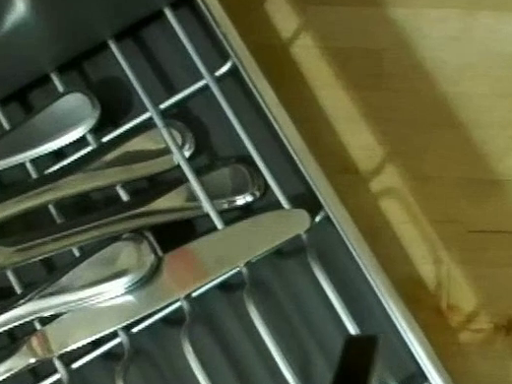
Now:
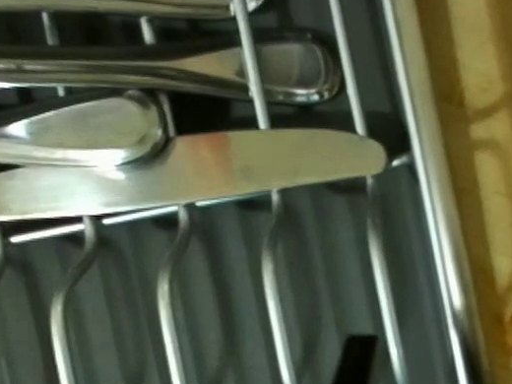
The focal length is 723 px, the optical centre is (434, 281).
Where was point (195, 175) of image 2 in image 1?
[185, 274]
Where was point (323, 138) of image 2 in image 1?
[262, 219]
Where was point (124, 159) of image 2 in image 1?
[133, 280]
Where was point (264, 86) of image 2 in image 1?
[212, 201]
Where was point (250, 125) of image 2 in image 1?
[212, 230]
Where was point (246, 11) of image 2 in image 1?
[185, 158]
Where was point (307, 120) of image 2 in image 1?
[250, 214]
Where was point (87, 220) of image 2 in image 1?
[121, 332]
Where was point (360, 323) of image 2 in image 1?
[334, 340]
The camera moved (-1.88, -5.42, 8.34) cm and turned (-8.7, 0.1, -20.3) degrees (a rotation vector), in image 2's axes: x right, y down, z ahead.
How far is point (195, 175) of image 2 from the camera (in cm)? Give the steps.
Same point in image 1: (185, 274)
Lens distortion: small
Corrected for the turn = (185, 274) rotated by (8.7, -0.1, 20.3) degrees = (216, 77)
Shift in y = 77 - 175 = -98 px
Pixels from centre = 77 - 281 = -204 px
Depth = (focal length × move down - pixels from centre × move ahead) / shift = (723 × (-5.42) - (-204) × 8.34) / (-98) = (-3918.66 - (-1701.36)) / (-98) = -2217.3 / (-98) = 22.6 cm
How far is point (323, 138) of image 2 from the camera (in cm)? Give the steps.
Same point in image 1: (262, 219)
Lens distortion: small
Corrected for the turn = (262, 219) rotated by (8.7, -0.1, 20.3) degrees = (308, 50)
Shift in y = 50 - 138 = -88 px
Pixels from centre = 50 - 281 = -231 px
Depth = (focal length × move down - pixels from centre × move ahead) / shift = (723 × (-5.42) - (-231) × 8.34) / (-88) = (-3918.66 - (-1926.54)) / (-88) = -1992.12 / (-88) = 22.6 cm
